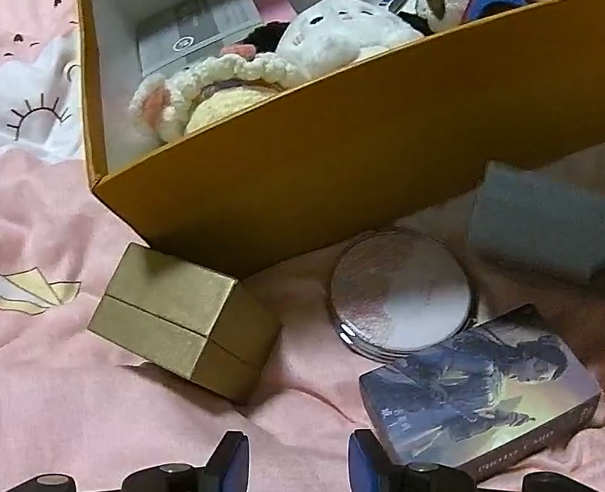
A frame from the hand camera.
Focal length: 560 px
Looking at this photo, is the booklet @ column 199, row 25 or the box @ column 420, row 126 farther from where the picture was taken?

The booklet.

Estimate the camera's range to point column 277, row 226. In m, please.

~0.258 m.

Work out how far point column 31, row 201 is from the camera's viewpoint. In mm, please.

~315 mm.

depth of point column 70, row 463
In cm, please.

~19.4 cm.

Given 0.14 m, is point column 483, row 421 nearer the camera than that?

No.

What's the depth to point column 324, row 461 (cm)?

~20.3 cm.

